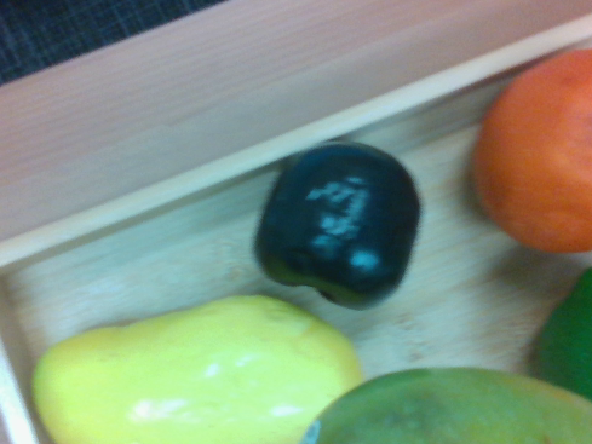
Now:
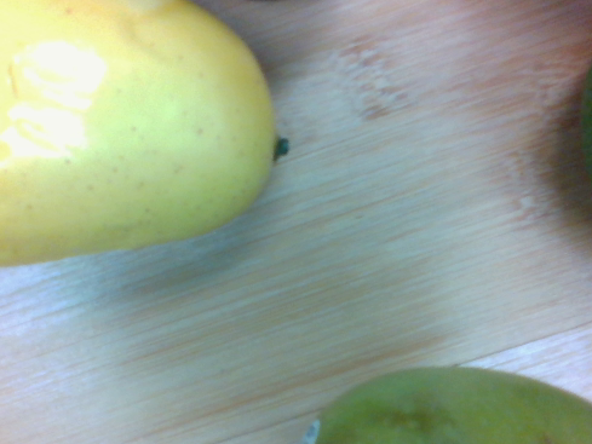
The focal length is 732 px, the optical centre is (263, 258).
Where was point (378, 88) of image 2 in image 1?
[416, 343]
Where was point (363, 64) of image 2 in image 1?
[406, 329]
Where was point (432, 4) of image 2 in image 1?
[445, 291]
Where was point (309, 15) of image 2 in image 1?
[372, 302]
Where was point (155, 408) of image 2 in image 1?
out of view
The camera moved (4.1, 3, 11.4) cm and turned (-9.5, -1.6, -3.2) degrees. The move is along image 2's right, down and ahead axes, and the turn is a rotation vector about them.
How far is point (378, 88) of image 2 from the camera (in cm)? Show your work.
Match in image 1: (416, 343)
Lens distortion: small
Without the rotation = (416, 343) rotated by (9.5, 1.6, 3.2) degrees = (435, 230)
Parallax in y = 230 − 88 = 142 px
Pixels from centre = 230 − 258 = -28 px
Depth = (focal length × move down − pixels from centre × move ahead) / parallax = (732 × 3 − (-28) × 11.4) / 142 = (2196 − (-319.2)) / 142 = 2515.2 / 142 = 17.7 cm
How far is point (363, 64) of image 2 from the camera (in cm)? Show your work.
Match in image 1: (406, 329)
Lens distortion: small
Without the rotation = (406, 329) rotated by (9.5, 1.6, 3.2) degrees = (426, 216)
Parallax in y = 216 − 64 = 152 px
Pixels from centre = 216 − 258 = -42 px
Depth = (focal length × move down − pixels from centre × move ahead) / parallax = (732 × 3 − (-42) × 11.4) / 152 = (2196 − (-478.8)) / 152 = 2674.8 / 152 = 17.6 cm
